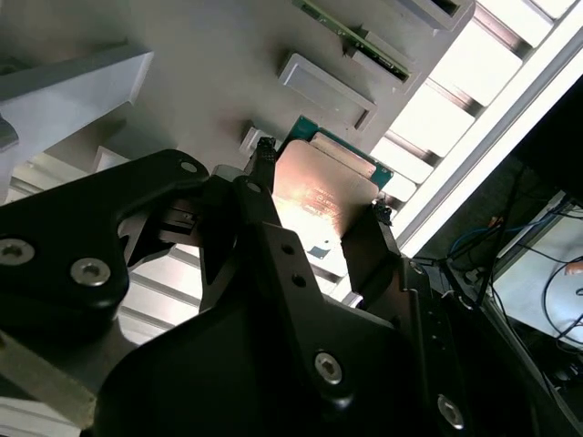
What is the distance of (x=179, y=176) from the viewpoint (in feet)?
0.331

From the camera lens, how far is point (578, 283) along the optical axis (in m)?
1.252

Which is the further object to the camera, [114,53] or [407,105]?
[407,105]

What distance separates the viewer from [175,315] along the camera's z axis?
0.314 meters

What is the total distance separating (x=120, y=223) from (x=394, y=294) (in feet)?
0.255

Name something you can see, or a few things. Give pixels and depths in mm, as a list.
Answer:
- cpu [323, 188]: 145 mm

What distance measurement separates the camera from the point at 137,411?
5.1cm

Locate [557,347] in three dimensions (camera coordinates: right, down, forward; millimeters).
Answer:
(1109, 540, 1478)

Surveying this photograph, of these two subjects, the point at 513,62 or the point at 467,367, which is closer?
the point at 467,367

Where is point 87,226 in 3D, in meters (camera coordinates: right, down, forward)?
(-0.041, 0.002, 0.072)

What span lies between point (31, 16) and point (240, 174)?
6.63 inches

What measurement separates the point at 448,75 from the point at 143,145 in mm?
190

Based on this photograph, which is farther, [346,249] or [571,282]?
[571,282]

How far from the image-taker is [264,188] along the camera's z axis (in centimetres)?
11.4

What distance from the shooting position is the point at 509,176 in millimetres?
1180

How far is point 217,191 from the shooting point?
0.363 ft

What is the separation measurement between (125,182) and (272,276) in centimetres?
4.4

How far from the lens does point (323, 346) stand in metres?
0.066
